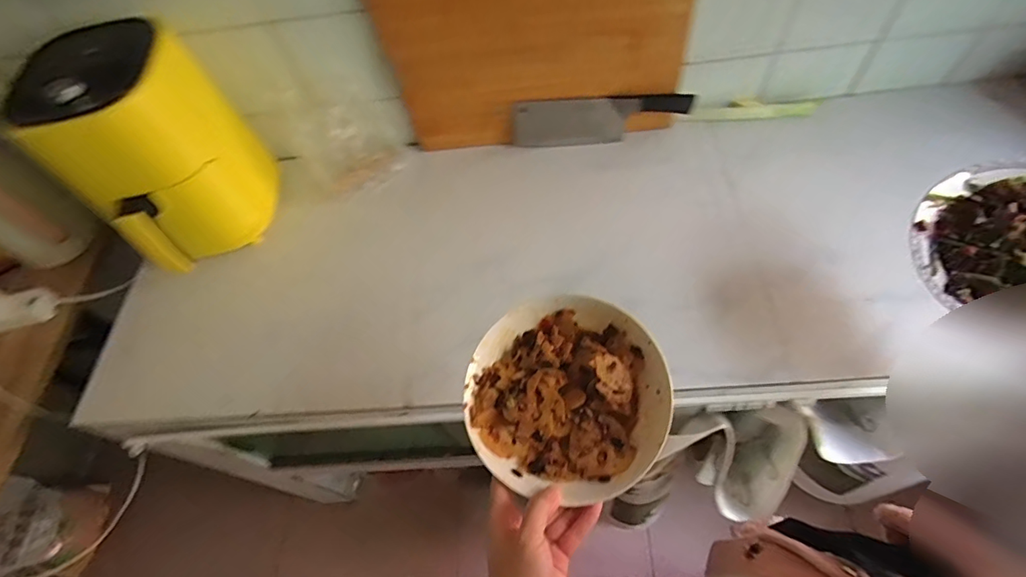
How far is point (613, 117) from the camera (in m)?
0.819
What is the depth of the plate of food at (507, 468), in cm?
45.1
